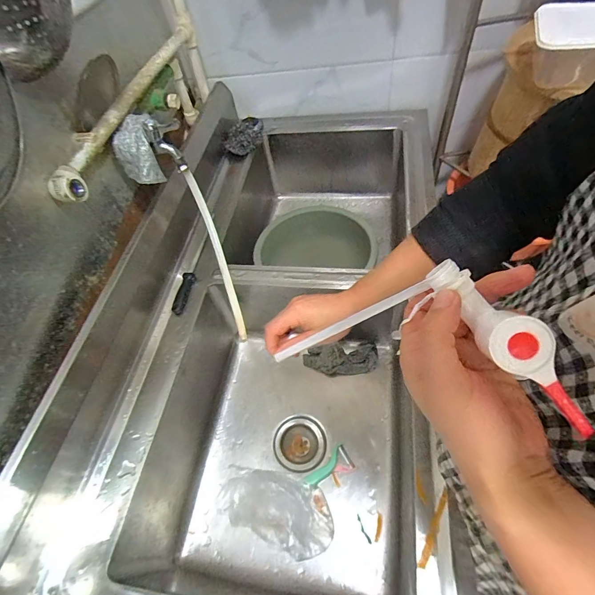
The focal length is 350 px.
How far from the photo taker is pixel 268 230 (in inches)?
38.35

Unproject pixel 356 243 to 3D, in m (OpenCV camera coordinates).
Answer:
(0.180, -0.163, 1.048)

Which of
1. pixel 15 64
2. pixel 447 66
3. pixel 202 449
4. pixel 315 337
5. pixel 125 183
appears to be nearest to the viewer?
pixel 315 337

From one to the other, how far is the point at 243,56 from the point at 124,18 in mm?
330

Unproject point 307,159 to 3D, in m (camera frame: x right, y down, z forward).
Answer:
(0.033, -0.447, 1.126)

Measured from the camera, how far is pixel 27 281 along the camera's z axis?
0.489 metres

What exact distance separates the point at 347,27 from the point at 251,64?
260 mm

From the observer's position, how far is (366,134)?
100.5 centimetres

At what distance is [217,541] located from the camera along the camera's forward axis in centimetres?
67.9

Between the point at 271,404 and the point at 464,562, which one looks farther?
the point at 271,404

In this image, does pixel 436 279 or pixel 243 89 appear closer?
pixel 436 279

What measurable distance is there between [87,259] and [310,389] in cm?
55.0

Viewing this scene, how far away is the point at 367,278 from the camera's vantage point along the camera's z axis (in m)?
0.458

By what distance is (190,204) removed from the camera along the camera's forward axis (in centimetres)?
80.3

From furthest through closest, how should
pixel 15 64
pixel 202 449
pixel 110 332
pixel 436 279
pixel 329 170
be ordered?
pixel 329 170
pixel 202 449
pixel 110 332
pixel 15 64
pixel 436 279

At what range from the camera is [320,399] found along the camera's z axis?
2.715 feet

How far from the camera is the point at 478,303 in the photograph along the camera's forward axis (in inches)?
8.68

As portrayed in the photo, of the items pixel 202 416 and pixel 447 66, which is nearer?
pixel 202 416

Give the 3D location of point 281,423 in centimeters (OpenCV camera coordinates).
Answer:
(-3.7, 29.2, 80.3)

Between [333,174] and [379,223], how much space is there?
22.7cm

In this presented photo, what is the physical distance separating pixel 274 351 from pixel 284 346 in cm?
1.5

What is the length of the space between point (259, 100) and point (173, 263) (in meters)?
0.578

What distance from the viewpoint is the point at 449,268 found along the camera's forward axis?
22.5 cm
